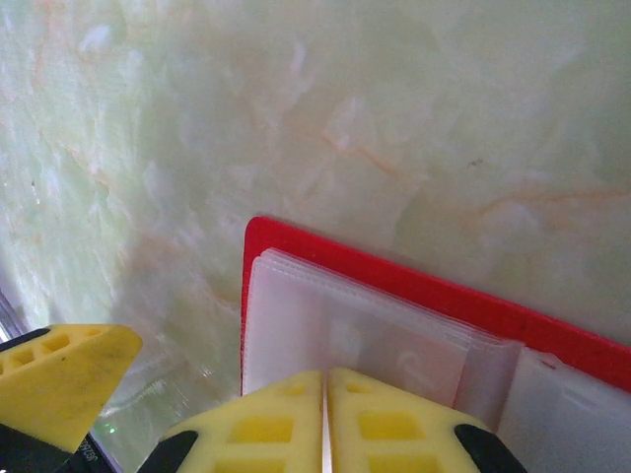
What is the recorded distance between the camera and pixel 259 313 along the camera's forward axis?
0.11 metres

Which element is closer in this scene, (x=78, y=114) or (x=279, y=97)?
(x=279, y=97)

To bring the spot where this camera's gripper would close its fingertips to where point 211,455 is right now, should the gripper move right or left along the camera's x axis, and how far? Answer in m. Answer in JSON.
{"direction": "left", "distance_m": 0.018}

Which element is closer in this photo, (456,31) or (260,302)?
(456,31)

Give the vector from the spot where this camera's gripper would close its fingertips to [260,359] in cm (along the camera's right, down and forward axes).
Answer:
(-1.9, 0.0, 2.3)

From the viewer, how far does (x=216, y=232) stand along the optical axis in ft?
0.41

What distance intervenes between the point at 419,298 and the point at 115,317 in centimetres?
18.3

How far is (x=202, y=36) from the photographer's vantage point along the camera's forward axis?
109 millimetres

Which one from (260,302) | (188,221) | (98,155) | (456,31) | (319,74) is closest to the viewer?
(456,31)

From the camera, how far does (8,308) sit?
413mm

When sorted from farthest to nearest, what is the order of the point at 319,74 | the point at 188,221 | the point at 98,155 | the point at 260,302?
the point at 98,155, the point at 188,221, the point at 260,302, the point at 319,74

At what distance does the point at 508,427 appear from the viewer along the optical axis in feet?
0.24

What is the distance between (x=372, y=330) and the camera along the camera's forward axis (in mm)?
87

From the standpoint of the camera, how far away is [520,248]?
68 millimetres

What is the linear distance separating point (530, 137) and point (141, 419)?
238 mm

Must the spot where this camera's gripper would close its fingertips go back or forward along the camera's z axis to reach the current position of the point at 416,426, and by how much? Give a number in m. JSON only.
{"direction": "back", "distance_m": 0.026}

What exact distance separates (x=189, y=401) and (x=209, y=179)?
0.344ft

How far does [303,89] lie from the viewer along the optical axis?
91 mm

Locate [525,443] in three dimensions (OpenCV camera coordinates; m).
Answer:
(0.039, 0.038, 0.070)

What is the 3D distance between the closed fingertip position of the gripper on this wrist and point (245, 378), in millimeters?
42

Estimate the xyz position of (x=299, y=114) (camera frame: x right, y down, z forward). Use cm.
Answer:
(-0.5, -3.0, 9.3)

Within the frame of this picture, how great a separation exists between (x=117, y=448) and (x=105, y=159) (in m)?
0.21

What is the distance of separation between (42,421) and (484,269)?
18.3 centimetres

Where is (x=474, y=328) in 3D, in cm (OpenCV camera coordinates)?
(3.0, 1.8, 7.3)

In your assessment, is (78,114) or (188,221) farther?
(78,114)

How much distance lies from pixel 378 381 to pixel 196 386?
0.11 m

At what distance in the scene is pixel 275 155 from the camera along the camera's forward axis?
0.10 meters
